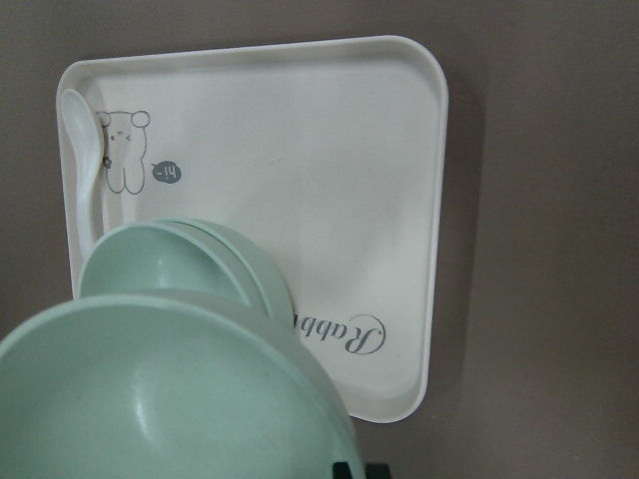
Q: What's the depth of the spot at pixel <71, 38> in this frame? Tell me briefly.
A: The z-distance from the camera to the spot at pixel <71, 38> is 36.2 centimeters.
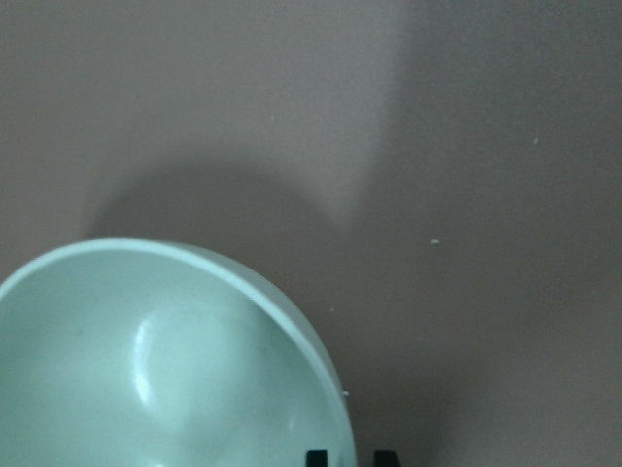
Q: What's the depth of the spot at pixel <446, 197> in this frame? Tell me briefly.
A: The z-distance from the camera to the spot at pixel <446, 197> is 16.4 centimeters.
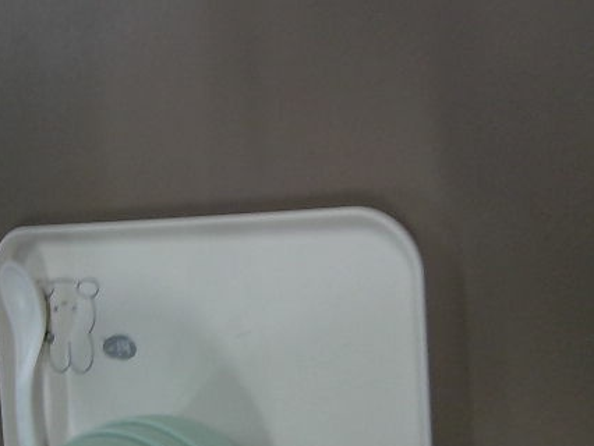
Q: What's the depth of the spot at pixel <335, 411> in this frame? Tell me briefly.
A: The z-distance from the camera to the spot at pixel <335, 411> is 34.4 centimeters.
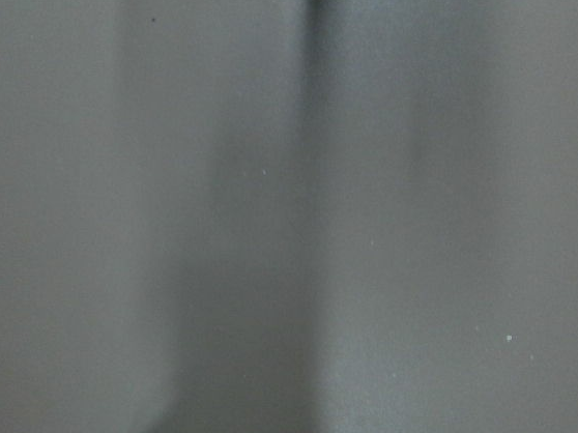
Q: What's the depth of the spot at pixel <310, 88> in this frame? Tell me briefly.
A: The z-distance from the camera to the spot at pixel <310, 88> is 30.5 centimeters.
